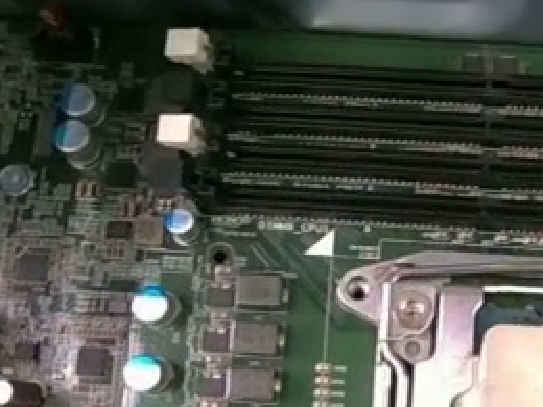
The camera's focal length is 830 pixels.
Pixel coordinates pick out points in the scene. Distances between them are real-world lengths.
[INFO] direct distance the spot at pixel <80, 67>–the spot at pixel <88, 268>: 5 cm
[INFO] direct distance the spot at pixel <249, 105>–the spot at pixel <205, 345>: 6 cm
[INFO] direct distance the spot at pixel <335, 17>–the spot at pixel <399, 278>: 7 cm
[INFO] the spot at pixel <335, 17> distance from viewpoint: 21 cm
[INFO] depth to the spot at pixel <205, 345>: 19 cm
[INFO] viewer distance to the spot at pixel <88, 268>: 20 cm
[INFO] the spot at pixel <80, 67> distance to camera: 21 cm
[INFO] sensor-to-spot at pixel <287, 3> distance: 20 cm
